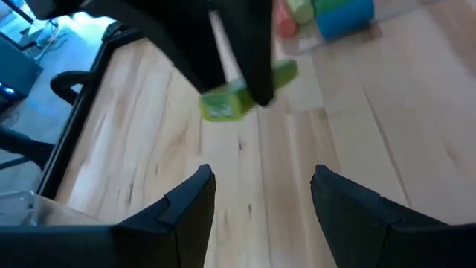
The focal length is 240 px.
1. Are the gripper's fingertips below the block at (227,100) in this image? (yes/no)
yes
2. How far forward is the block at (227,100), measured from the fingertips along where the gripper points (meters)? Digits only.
0.018
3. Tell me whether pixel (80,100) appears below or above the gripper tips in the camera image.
above
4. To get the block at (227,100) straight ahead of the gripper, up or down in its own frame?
up
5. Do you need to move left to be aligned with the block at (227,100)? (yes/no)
yes
